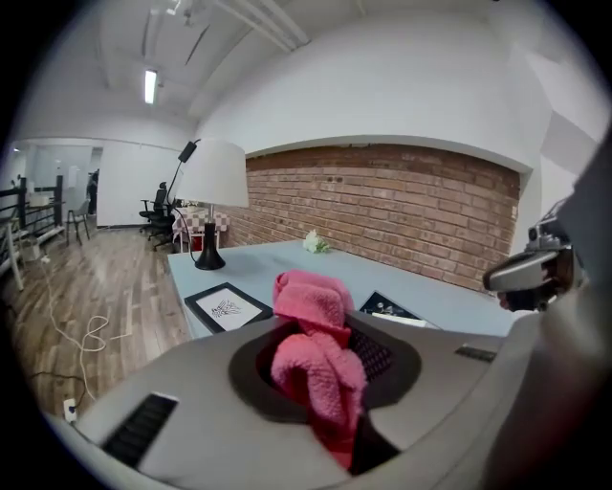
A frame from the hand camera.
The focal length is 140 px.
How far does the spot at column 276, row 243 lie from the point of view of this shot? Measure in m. Approximately 0.780 m.
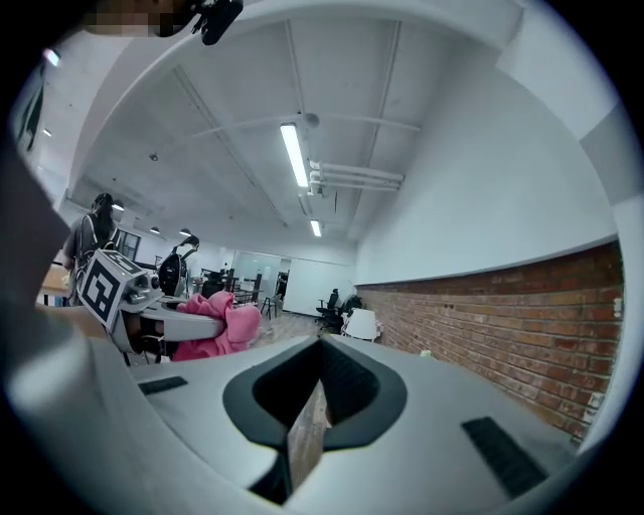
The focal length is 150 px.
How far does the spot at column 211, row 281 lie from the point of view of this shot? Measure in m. Approximately 2.004 m.
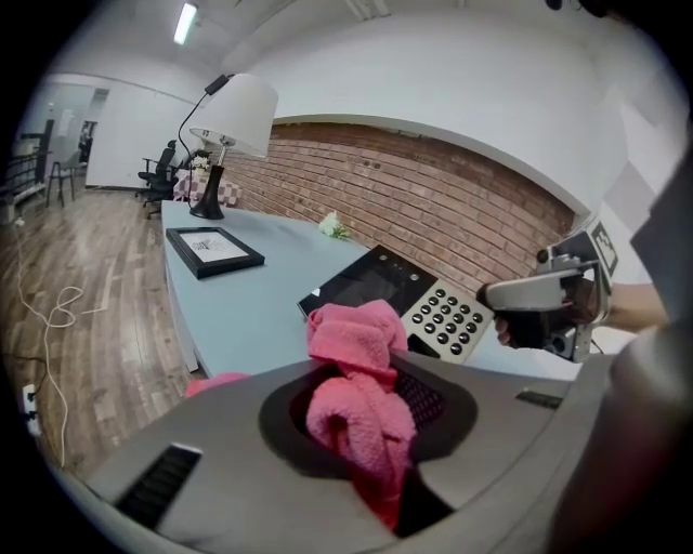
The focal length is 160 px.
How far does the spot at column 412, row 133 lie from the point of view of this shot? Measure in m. Approximately 0.684 m.
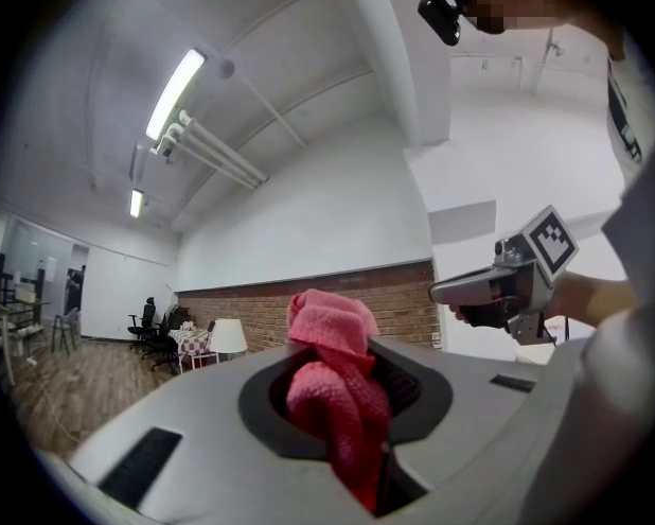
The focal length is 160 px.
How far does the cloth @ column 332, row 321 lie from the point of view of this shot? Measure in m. Approximately 0.083 m.
